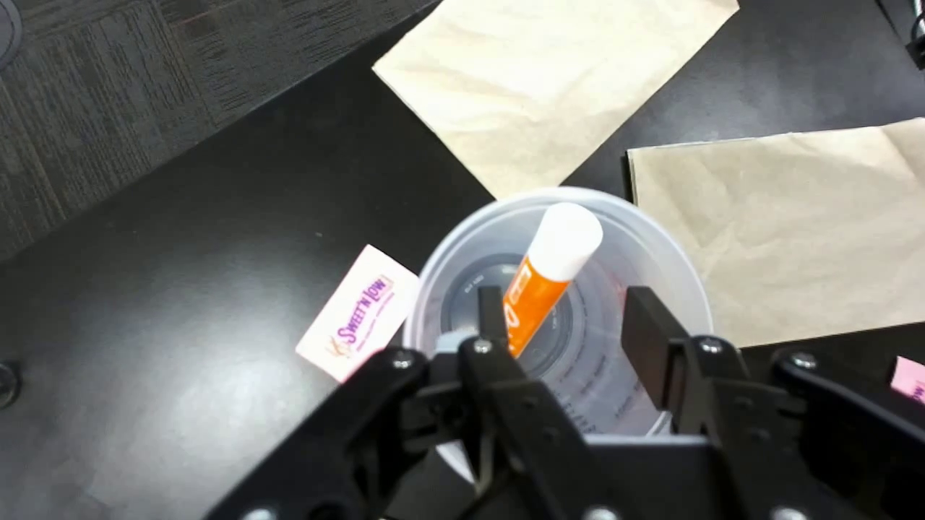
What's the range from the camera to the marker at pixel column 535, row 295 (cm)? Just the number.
17.7
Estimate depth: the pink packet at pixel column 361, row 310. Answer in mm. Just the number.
255
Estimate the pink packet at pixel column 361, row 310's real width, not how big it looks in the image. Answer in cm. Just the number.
3.5
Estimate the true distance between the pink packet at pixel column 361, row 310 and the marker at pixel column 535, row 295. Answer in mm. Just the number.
108
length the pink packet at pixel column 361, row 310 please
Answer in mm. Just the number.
62
